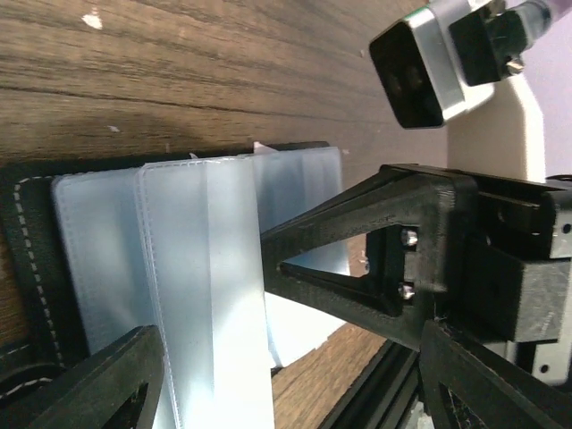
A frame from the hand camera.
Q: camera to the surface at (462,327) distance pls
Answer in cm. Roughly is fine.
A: 12 cm
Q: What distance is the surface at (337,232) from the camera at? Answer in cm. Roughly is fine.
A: 13 cm
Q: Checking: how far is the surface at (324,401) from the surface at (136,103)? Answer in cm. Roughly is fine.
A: 19 cm
